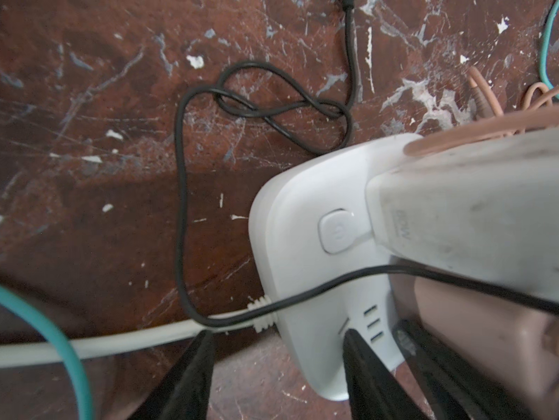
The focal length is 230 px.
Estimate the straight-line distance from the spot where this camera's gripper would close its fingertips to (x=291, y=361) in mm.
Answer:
40

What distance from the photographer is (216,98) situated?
0.330ft

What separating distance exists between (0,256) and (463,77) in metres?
0.252

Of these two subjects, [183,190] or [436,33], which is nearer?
[183,190]

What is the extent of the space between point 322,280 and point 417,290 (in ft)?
0.119

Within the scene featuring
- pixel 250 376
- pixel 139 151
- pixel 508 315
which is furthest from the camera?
pixel 250 376

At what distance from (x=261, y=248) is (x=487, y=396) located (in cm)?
8.1

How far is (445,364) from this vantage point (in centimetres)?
8.1

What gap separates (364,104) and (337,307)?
0.100 m

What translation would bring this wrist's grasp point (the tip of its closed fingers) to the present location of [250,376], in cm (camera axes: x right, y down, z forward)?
(-1.3, 2.6, 2.3)

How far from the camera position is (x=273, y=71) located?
10.9cm

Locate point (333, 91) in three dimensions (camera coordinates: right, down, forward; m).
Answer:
(0.028, -0.057, 0.122)

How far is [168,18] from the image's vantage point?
0.092 m

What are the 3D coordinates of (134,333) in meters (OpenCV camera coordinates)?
(-0.058, 0.046, 0.095)

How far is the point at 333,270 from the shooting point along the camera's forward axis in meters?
0.093

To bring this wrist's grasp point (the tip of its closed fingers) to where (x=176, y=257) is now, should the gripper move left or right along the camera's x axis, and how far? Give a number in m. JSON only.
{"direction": "left", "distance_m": 0.043}

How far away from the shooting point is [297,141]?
113 mm

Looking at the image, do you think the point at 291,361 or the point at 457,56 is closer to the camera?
the point at 291,361

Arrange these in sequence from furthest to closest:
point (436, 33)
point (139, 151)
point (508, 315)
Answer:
point (436, 33)
point (139, 151)
point (508, 315)

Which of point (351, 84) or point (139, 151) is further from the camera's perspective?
point (351, 84)

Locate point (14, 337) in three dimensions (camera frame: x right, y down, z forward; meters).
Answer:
(-0.093, 0.042, 0.083)

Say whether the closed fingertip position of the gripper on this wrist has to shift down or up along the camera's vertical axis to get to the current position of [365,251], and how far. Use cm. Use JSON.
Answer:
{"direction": "up", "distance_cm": 3.4}

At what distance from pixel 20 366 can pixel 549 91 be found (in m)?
0.356

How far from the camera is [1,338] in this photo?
81mm

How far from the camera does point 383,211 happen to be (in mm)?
91

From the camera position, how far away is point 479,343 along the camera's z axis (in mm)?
73
